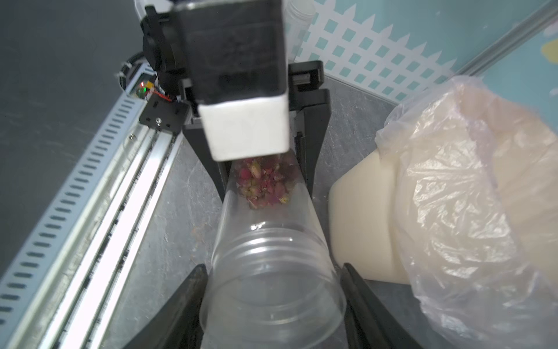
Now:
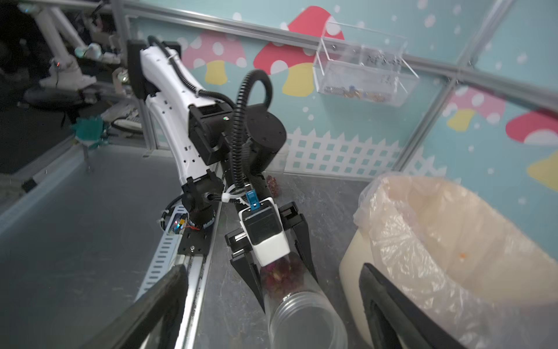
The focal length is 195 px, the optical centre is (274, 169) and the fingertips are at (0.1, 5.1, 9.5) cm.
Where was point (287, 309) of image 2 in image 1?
[255, 253]
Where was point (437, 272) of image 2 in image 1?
[506, 238]
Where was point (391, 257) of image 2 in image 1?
[430, 198]
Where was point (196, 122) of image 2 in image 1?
out of view
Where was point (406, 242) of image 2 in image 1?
[467, 183]
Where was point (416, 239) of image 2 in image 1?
[487, 183]
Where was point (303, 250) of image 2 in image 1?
[308, 152]
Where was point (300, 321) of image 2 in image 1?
[270, 286]
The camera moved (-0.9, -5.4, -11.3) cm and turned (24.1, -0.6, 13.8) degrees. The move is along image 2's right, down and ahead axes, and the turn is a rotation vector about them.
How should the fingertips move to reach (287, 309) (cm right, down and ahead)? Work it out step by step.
Same point in image 1: (255, 253)
Lens distortion: small, but non-square pixels can throw off triangulation
Estimated depth ~ 16.1 cm
Right of the camera ~ 1.1 cm
Down from the camera ~ 10.8 cm
Offset = (right, down, depth) - fingertips = (1.1, 10.8, 16.1) - (0.1, 5.1, 9.5) = (1.0, 5.7, 6.6) cm
Would the fingertips close on that exact spot? no
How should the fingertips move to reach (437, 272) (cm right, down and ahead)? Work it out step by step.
Same point in image 1: (506, 238)
Lens distortion: small
Without the rotation = (506, 238) rotated by (-24.1, 0.6, -13.8) degrees = (584, 274)
Shift in x = 584 - 437 = 147 px
Pixels from centre = 584 - 274 = 310 px
Depth = (focal length * move right - pixels from centre * move ahead) / shift = (195 * (-0.9) - 310 * (-11.3)) / 147 = (-175.5 - (-3503)) / 147 = 3327.5 / 147 = 22.6 cm
Right of the camera ~ 18.9 cm
Down from the camera ~ 11.2 cm
Offset = (right, down, depth) - fingertips = (18.9, 11.2, 22.6) - (0.1, 5.1, 9.5) = (18.8, 6.1, 13.1) cm
Would the fingertips close on that exact spot? no
